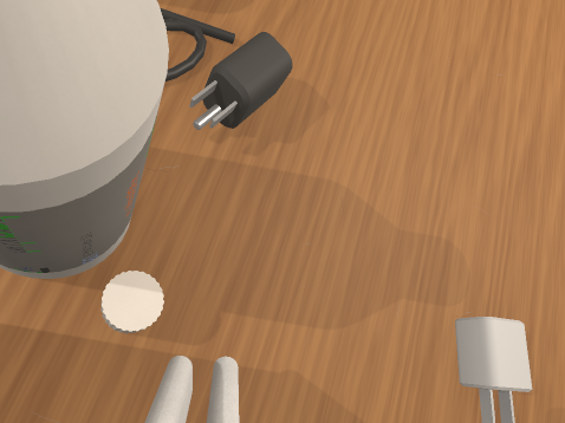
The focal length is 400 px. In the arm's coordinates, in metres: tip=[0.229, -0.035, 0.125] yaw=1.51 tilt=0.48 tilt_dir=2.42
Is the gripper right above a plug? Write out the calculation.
Plug: pixel (242, 82)
Spot straight below the gripper: (188, 372)
Offset right in the picture ≈ 0.012 m
Offset up in the picture ≈ 0.123 m
Picture right, in the arm's axes = (cos(yaw), sin(yaw)) = (cos(1.51), sin(1.51)) = (0.061, 0.998)
Picture up, in the arm's axes = (-sin(yaw), cos(yaw)) = (-0.998, 0.061)
Move = offset right × picture right + offset up × picture up = 0.012 × (0.061, 0.998) + 0.123 × (-0.998, 0.061) = (-0.122, 0.019) m
Target = tip + move = (0.229, -0.035) + (-0.122, 0.019) = (0.107, -0.016) m
Distance to move = √((-0.122)² + 0.019²) = 0.123 m
Lined up (within 0.02 m)? 0.123 ≥ 0.02, so no
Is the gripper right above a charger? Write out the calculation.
Charger: pixel (493, 363)
Spot straight below the gripper: (188, 372)
Offset right in the picture ≈ 0.145 m
Offset up in the picture ≈ 0.006 m
Picture right, in the arm's axes = (cos(yaw), sin(yaw)) = (cos(1.51), sin(1.51)) = (0.061, 0.998)
Picture up, in the arm's axes = (-sin(yaw), cos(yaw)) = (-0.998, 0.061)
Move = offset right × picture right + offset up × picture up = 0.145 × (0.061, 0.998) + 0.006 × (-0.998, 0.061) = (0.003, 0.145) m
Target = tip + move = (0.229, -0.035) + (0.003, 0.145) = (0.232, 0.110) m
Distance to move = √(0.003² + 0.145²) = 0.145 m
Lined up (within 0.02 m)? 0.145 ≥ 0.02, so no
